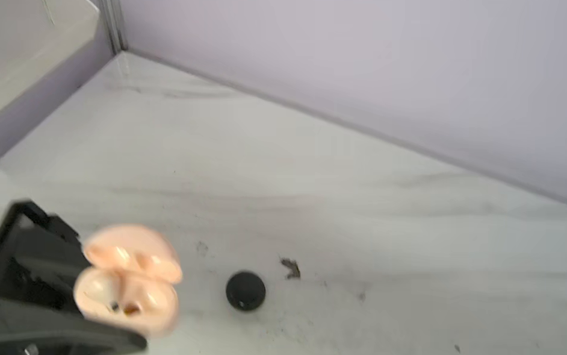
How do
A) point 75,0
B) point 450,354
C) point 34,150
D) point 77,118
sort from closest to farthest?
point 450,354 → point 75,0 → point 34,150 → point 77,118

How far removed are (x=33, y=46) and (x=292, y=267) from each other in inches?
21.79

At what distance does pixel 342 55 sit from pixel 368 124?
0.126m

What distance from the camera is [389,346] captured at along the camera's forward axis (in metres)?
0.512

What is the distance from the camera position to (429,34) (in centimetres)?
61.5

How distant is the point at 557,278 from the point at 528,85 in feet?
0.732

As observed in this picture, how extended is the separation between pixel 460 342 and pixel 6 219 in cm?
49.7

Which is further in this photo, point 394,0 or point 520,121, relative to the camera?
point 520,121

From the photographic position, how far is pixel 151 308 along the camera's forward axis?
17.2cm

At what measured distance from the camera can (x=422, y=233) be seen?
2.017 feet

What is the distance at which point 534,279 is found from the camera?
0.589 metres

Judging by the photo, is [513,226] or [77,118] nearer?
[513,226]

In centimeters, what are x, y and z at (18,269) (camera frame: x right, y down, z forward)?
(-14.2, 4.7, 19.0)

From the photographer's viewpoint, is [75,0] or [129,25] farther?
[129,25]

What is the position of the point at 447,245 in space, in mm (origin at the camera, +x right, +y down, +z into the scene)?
(201, 82, 608)

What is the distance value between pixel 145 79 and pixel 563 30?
62.5cm

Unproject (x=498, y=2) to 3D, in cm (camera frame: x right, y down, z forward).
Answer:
(23.8, -19.1, 56.3)

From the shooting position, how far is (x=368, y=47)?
0.659 meters

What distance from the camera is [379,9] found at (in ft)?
2.022

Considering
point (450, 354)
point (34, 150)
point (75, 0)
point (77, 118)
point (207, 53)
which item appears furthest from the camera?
point (207, 53)

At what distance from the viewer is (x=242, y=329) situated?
49.9 centimetres

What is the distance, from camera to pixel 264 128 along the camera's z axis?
721 mm

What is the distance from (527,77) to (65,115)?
0.715 m
